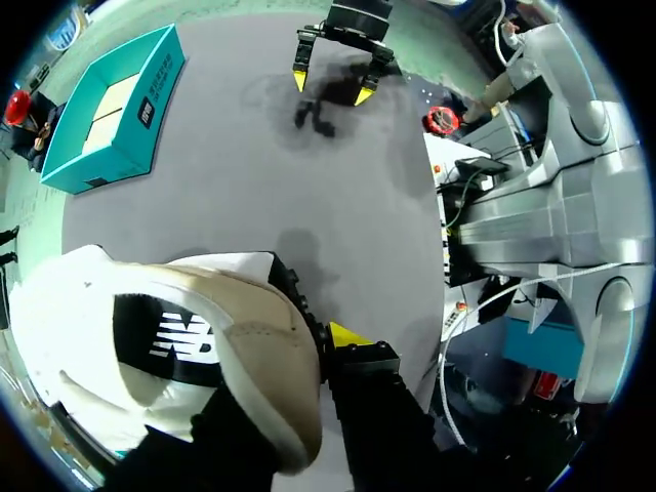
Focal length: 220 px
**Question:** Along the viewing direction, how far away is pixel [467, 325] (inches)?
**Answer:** About 28.3 inches

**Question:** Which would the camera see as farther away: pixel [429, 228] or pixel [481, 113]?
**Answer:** Pixel [481, 113]

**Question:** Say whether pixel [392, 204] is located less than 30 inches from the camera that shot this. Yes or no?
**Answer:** Yes

